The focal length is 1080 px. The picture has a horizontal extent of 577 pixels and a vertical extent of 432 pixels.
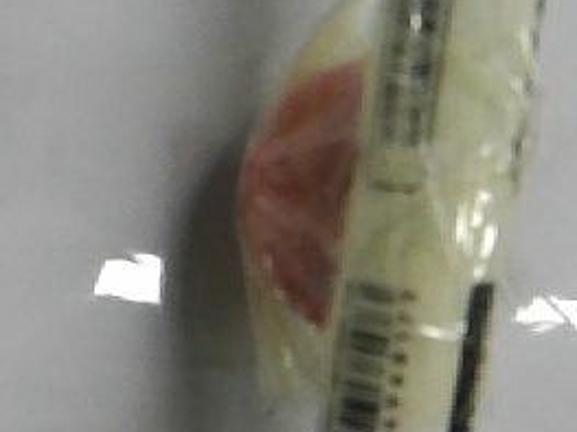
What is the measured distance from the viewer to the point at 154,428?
4.80 inches

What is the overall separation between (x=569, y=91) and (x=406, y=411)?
0.063 m

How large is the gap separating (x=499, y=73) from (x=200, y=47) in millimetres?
40

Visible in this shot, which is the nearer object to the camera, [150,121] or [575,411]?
[150,121]

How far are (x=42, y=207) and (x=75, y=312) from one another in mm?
12

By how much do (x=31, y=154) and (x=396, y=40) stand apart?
1.66 inches

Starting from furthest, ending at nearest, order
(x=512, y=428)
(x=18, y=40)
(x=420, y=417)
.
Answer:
(x=512, y=428) → (x=18, y=40) → (x=420, y=417)

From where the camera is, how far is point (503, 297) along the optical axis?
0.455 feet

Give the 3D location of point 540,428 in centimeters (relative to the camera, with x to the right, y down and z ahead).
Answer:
(3.4, 2.9, 14.2)

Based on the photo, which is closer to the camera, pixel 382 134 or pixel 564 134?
pixel 382 134

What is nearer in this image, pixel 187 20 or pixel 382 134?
pixel 382 134

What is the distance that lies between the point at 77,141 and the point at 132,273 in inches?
0.60

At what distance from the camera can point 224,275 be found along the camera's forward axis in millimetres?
124

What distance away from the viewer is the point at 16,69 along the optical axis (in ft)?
0.378

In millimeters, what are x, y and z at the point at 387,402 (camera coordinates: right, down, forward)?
(9, 17, 95)

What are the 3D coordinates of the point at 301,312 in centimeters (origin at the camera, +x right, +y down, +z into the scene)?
(0.1, 1.0, 11.6)

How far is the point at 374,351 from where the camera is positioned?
96 millimetres

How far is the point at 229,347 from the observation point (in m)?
0.125

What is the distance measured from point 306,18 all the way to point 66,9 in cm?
2.7

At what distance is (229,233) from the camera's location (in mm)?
124

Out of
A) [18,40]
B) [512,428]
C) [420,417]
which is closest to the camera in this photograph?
[420,417]

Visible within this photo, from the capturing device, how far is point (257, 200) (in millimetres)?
116

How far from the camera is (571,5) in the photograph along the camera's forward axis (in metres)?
0.141
